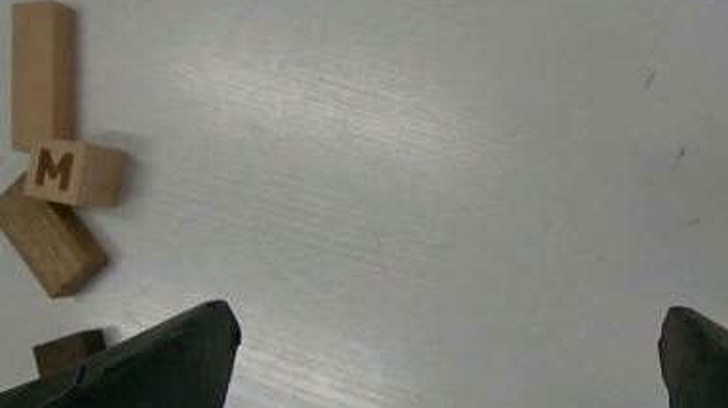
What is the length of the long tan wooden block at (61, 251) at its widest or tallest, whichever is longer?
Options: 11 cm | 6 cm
6 cm
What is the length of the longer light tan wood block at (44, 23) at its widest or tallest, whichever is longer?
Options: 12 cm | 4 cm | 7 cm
7 cm
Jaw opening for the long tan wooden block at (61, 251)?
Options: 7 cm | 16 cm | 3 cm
3 cm
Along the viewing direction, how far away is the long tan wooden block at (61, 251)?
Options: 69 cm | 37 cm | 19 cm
37 cm
